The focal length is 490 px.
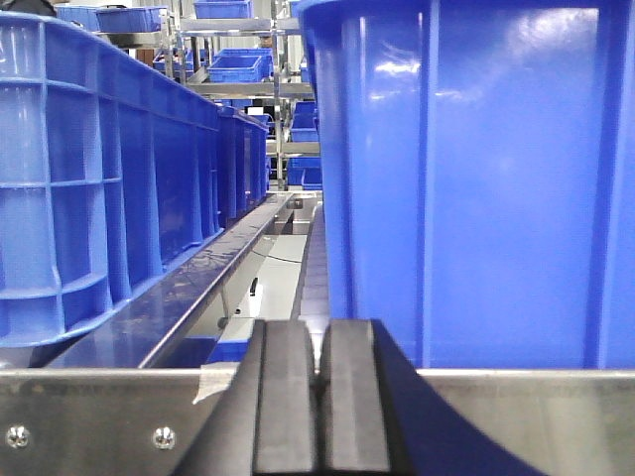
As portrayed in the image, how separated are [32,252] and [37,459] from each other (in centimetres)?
9.8

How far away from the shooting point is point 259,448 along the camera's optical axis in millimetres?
74

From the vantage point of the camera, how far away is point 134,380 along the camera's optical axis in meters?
0.209

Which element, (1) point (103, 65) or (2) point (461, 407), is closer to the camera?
(2) point (461, 407)

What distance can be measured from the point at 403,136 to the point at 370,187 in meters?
0.024

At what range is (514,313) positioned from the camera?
206 mm

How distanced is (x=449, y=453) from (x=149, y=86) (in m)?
0.350

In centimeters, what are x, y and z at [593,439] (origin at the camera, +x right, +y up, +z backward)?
(11.3, -8.7, -19.8)

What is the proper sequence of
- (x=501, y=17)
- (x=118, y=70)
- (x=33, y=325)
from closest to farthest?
1. (x=501, y=17)
2. (x=33, y=325)
3. (x=118, y=70)

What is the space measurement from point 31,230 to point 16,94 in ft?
0.215

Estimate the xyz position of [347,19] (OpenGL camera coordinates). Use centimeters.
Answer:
(1.3, 7.9, -18.9)

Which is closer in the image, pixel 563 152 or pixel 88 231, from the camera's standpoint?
pixel 563 152

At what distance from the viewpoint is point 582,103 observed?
7.35 inches

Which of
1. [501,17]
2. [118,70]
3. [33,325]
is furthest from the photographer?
[118,70]

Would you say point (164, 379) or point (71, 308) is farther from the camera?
point (71, 308)

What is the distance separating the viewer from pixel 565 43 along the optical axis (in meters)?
0.182

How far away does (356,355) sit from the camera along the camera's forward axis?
97 mm

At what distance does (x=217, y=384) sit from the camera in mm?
202

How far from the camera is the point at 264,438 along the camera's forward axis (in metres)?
0.076

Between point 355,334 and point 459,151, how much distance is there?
0.382ft

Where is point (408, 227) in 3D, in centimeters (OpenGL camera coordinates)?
(3.9, -0.1, -20.3)

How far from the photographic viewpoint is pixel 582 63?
0.184 m

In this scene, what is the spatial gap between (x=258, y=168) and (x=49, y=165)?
0.679 metres
